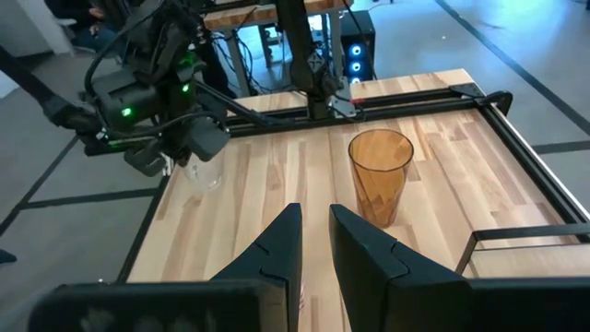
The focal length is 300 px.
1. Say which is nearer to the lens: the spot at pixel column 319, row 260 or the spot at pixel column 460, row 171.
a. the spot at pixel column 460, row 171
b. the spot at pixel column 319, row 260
b.
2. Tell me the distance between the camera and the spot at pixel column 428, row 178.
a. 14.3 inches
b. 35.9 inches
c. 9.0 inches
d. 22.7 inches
d.
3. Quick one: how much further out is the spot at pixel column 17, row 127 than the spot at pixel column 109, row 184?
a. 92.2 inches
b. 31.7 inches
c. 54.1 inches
b.
